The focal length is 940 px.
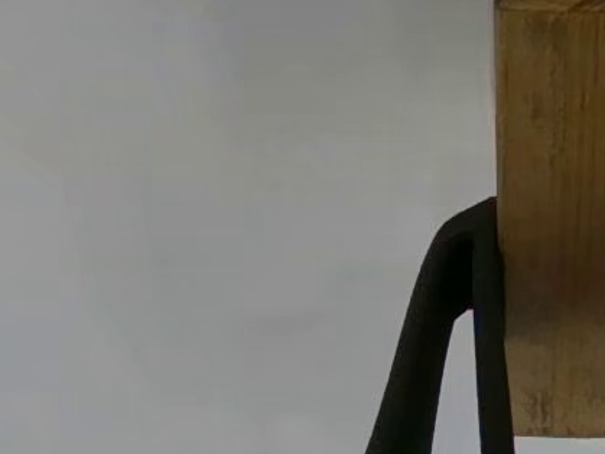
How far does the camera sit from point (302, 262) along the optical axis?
23.0 centimetres

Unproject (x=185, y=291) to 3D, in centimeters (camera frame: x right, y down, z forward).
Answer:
(-2.7, 1.6, 23.9)

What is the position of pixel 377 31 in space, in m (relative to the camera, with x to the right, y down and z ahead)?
(0.016, -0.040, 0.197)

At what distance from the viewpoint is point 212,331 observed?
24.4 centimetres

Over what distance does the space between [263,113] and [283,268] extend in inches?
1.59

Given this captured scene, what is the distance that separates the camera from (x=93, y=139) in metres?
0.22

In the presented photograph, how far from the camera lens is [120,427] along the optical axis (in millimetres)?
265

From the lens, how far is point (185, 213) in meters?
0.23

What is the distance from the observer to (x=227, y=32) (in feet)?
0.66

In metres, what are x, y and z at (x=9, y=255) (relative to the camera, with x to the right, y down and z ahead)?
(-0.066, 0.007, 0.238)

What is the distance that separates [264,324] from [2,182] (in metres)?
0.07

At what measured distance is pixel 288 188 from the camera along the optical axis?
22.0 centimetres

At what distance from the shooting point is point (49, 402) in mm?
263

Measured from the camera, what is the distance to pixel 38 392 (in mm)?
261
